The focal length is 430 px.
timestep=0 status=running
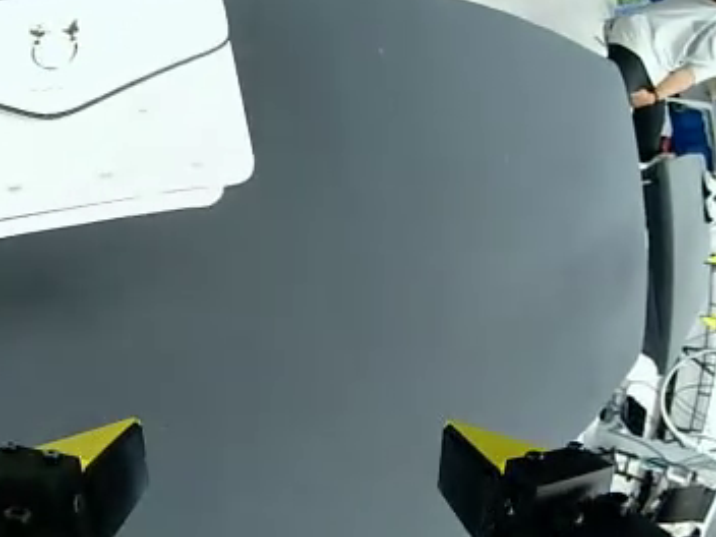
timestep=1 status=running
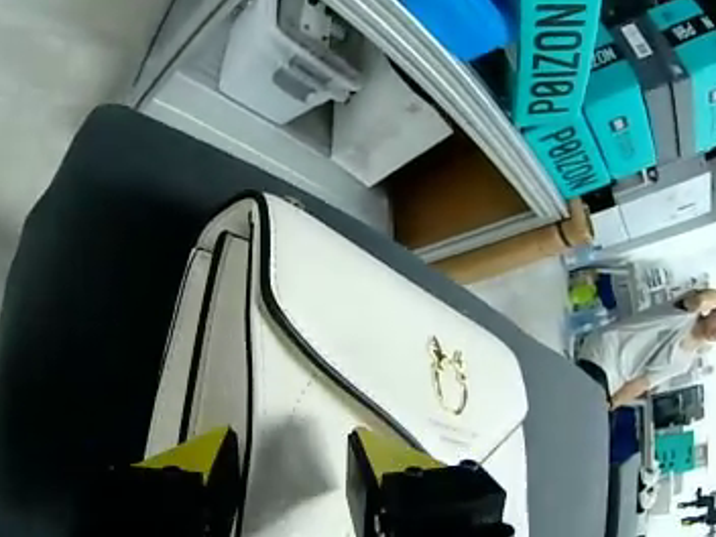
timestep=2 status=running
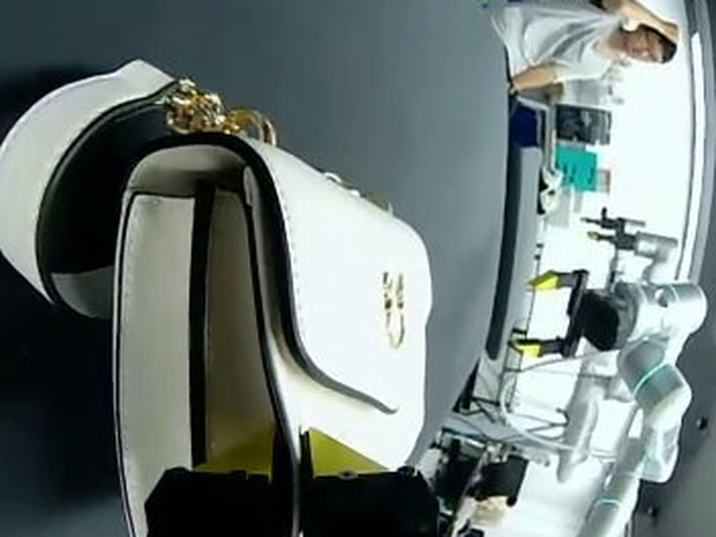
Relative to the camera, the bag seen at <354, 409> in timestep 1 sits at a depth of 12.4cm.
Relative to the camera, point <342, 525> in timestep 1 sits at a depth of 10.3cm.
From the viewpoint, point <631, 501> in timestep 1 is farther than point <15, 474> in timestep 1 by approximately 125.2cm.
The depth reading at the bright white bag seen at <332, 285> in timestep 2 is 11.4cm.
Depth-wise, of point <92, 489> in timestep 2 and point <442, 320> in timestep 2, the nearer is point <92, 489> in timestep 2.
